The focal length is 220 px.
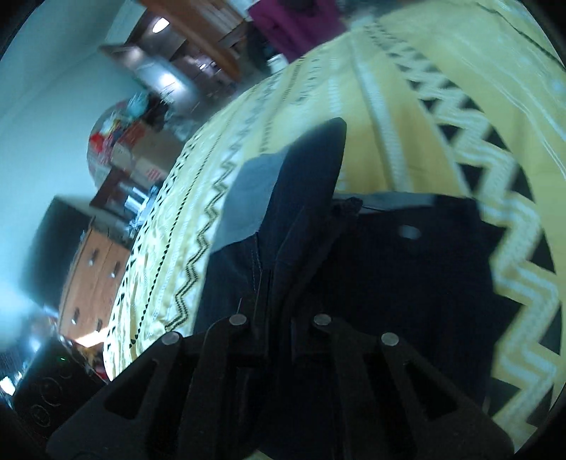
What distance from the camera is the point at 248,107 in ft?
2.479

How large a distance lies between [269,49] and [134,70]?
5.216 feet

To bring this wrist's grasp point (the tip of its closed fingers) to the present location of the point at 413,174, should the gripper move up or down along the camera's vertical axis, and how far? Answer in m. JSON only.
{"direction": "up", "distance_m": 0.093}

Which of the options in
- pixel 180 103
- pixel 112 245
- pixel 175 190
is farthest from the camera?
pixel 180 103

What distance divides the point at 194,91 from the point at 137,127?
121.4cm

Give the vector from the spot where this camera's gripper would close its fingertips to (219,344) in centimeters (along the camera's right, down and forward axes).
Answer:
(-2.2, 0.4, -6.5)

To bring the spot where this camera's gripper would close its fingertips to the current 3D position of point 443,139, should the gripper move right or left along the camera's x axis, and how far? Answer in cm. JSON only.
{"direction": "right", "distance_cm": 19.4}

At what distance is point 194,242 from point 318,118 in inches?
14.61

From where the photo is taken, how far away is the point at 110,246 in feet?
3.830

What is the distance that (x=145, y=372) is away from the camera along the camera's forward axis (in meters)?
0.048

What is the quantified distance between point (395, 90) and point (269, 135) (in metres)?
0.301

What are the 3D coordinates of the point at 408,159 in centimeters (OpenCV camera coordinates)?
(15.3, -7.9, 22.0)

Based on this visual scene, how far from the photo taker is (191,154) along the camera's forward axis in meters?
0.938

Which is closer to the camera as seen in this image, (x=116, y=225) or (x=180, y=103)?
(x=116, y=225)

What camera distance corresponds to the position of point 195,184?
0.644 metres

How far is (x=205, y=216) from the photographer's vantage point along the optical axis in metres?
0.483

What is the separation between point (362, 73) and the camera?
0.369 meters

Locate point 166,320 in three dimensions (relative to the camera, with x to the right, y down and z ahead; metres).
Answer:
(-0.229, 0.192, 0.366)

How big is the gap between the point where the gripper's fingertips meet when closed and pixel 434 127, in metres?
0.266

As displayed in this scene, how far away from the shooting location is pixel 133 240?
4.518 feet

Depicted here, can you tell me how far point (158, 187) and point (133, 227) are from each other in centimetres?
37.4

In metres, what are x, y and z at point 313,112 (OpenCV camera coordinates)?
(0.071, -0.238, 0.414)

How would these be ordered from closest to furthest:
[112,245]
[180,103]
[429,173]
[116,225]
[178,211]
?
[429,173]
[178,211]
[112,245]
[116,225]
[180,103]

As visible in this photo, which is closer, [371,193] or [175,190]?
[371,193]

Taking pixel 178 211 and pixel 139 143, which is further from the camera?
pixel 139 143

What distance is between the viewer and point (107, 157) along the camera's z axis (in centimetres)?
142.8

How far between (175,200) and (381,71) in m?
0.719
